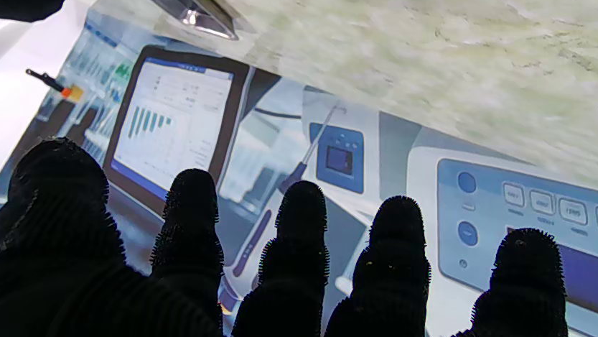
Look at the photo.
[request] The spot at (428,192) is how far from the spot at (566,16)?
A. 58.8 centimeters
B. 28.6 centimeters
C. 41.0 centimeters
[reply] C. 41.0 centimeters
[request] what is distance of the spot at (333,177) to the camera
A. 65.5 centimeters
B. 195.5 centimeters
C. 113.1 centimeters
[reply] A. 65.5 centimeters
[request] What's the distance from my viewpoint to the spot at (586,282)?
A. 49.6 centimeters
B. 19.4 centimeters
C. 31.0 centimeters
D. 12.1 centimeters
[reply] A. 49.6 centimeters
[request] Looking at this photo, is the spot at (354,90) or the spot at (506,43) farther from where the picture was taken?
A. the spot at (354,90)
B. the spot at (506,43)
[reply] A. the spot at (354,90)
[request] Tell me the distance between the camera and the spot at (566,16).
A. 38.5 centimeters
B. 74.8 centimeters
C. 19.8 centimeters
D. 10.2 centimeters
[reply] C. 19.8 centimeters
[request] Which sits closer to the camera, the spot at (428,192) or the spot at (544,72), in this frame?
A. the spot at (544,72)
B. the spot at (428,192)
[reply] A. the spot at (544,72)
[request] For the log: distance between the spot at (586,282) and the spot at (354,90)?
A. 61.4 centimeters
B. 20.6 centimeters
C. 35.6 centimeters
D. 11.9 centimeters
[reply] C. 35.6 centimeters
